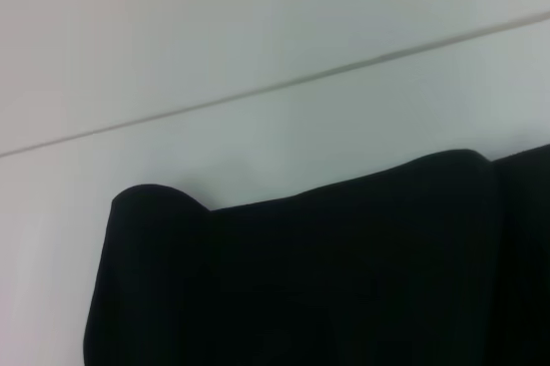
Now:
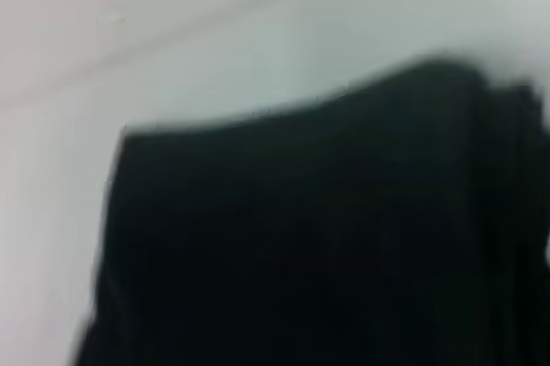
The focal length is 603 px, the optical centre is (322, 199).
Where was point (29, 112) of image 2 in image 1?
[49, 172]
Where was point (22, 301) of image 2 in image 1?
out of view
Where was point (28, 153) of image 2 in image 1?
[44, 215]
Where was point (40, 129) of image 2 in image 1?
[60, 191]
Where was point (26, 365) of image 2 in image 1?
out of view
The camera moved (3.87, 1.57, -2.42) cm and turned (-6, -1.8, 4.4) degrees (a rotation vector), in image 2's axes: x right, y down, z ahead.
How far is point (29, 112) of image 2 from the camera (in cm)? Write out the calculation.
In image 1: (49, 172)
Lens distortion: small
With the camera's turn undone = (49, 172) rotated by (6, 1.8, -4.4) degrees = (66, 129)
Disparity in x = 66 - 29 = 37 px
Pixels from centre = 66 - 322 = -256 px
Depth = (focal length × move right - pixels from centre × move ahead) / disparity = (603 × 3.87 - (-256) × (-2.42)) / 37 = (2333.61 - 619.52) / 37 = 1714.09 / 37 = 46.3 cm
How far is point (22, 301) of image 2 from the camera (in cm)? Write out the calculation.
In image 1: out of view, so can't triangulate
Depth ≈ 42.1 cm
